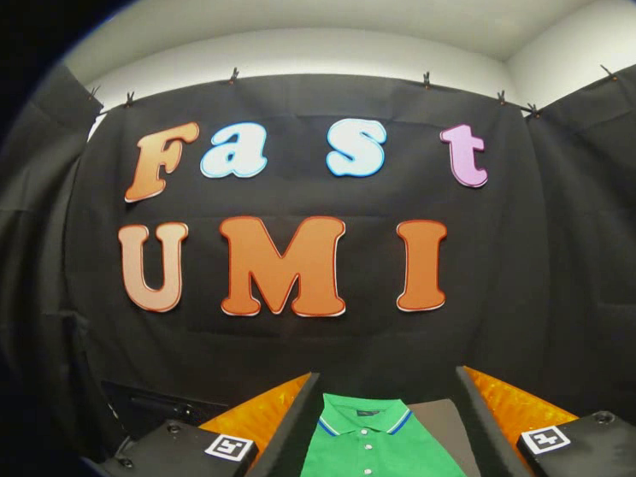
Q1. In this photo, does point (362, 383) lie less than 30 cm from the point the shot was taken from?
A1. No.

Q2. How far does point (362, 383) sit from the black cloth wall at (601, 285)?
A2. 88.4 cm.

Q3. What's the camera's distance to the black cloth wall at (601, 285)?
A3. 52.5 cm.

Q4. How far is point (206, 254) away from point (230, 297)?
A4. 15.6 cm.

